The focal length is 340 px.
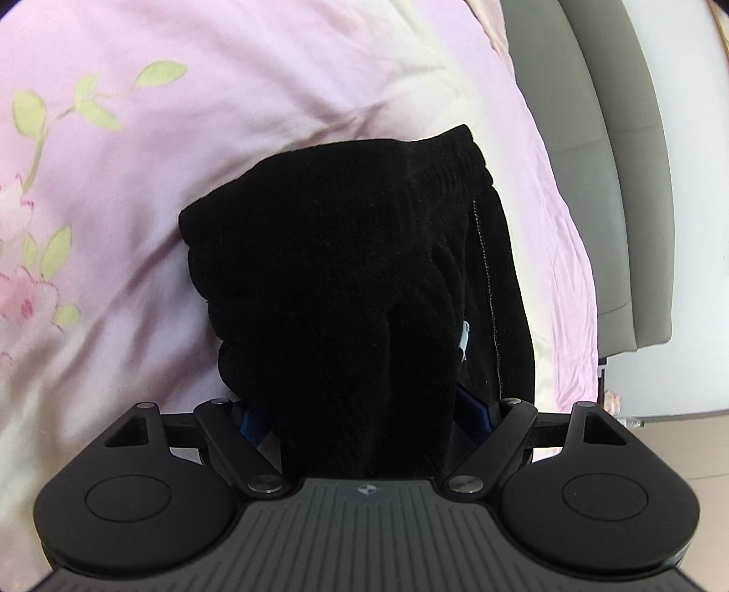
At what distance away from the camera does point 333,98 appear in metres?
0.18

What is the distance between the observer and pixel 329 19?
0.19 metres

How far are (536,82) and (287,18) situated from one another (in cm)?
96.6

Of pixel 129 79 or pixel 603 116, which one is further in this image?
pixel 603 116

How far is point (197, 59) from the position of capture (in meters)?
0.11

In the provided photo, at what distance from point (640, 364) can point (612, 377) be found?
20.4 centimetres

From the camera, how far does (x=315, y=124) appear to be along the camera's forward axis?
0.17 meters

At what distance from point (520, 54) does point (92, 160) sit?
1103 mm

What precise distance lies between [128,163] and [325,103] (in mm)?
126

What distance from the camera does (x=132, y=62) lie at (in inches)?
3.48

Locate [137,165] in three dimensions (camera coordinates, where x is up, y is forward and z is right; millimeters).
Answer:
(53, 99, -86)

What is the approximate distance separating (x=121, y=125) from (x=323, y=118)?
0.12 m

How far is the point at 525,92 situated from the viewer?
792 mm

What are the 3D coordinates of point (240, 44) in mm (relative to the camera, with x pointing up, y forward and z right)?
(138, 131, -67)

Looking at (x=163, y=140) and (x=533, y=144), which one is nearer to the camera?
(x=163, y=140)

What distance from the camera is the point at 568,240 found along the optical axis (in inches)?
28.89

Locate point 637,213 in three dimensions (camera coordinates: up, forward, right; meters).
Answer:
(0.332, 0.907, 0.982)

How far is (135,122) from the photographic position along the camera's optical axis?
9.5 cm

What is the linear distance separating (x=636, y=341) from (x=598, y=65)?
1.20 metres

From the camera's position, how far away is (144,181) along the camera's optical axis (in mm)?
102

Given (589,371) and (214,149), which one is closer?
(214,149)

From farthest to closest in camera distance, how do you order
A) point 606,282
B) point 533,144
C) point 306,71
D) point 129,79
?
point 606,282
point 533,144
point 306,71
point 129,79

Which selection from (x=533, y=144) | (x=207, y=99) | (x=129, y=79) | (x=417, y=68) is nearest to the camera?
(x=129, y=79)
